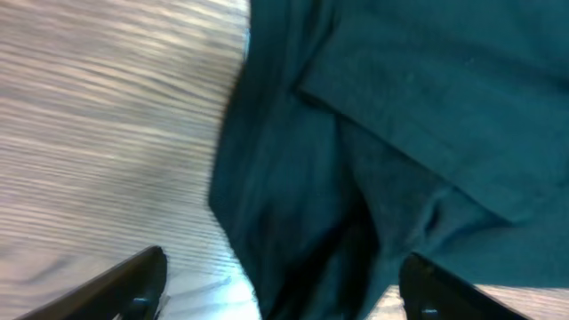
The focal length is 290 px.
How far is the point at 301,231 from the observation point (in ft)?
0.561

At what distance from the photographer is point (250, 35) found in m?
0.149

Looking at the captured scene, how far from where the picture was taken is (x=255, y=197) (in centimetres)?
16.5

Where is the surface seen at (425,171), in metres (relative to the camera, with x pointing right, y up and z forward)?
(0.081, -0.006, 0.167)

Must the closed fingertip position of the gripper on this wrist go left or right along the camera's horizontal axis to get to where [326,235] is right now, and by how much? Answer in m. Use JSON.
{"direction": "right", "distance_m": 0.025}

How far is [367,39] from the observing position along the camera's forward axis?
0.154 metres

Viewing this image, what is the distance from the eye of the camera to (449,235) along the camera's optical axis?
17.2cm

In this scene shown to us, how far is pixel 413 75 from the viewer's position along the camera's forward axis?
0.522 feet

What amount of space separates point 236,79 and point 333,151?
0.217 feet

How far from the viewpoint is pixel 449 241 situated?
6.80 inches

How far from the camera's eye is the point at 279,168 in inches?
6.40

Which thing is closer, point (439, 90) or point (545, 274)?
point (439, 90)

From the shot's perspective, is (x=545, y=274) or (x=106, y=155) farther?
(x=545, y=274)

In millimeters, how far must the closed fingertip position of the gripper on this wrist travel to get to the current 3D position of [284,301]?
96

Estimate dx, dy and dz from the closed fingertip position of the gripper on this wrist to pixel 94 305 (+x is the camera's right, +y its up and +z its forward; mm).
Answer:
(-40, 3, -35)

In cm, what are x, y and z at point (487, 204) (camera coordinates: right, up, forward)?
(12.1, -2.6, 17.1)

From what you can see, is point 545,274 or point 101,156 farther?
point 545,274

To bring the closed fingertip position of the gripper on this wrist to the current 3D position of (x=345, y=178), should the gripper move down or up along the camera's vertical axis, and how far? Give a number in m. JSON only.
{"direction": "up", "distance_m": 0.024}

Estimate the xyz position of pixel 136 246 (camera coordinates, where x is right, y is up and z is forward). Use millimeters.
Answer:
(-88, -51, 169)

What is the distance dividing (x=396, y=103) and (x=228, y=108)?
0.091 m

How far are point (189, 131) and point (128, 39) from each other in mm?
54

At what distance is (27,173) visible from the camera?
6.10 inches

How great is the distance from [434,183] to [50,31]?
0.218 metres

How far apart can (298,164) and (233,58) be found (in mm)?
66
